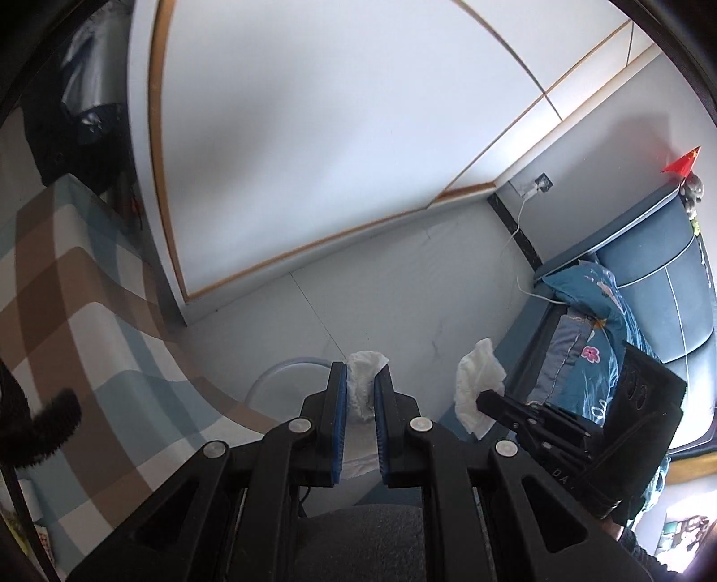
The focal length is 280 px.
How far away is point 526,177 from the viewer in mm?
1157

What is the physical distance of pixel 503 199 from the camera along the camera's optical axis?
1.33m

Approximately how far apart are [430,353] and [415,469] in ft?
2.52

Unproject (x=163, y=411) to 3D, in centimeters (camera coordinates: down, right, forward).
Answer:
(8.0, -14.5, 15.9)

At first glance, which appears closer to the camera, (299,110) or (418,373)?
(299,110)

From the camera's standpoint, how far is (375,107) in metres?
0.28

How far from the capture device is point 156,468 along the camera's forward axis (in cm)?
12.4

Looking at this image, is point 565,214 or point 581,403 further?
point 565,214

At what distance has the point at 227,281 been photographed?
0.49 metres

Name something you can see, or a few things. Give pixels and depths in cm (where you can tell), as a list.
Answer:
- crumpled white tissue [362,381]: 11.5 cm
- round white bin [287,374]

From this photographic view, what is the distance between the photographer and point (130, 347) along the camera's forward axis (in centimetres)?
16.8

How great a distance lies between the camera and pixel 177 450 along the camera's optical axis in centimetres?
14.0

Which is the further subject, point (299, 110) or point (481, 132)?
point (481, 132)

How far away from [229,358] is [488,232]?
1251mm

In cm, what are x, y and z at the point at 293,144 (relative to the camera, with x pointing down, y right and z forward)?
(-18.5, -7.3, 27.3)

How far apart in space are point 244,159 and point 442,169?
53.0 centimetres

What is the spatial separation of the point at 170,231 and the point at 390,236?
2.411 feet

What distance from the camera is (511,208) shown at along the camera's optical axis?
1319 millimetres
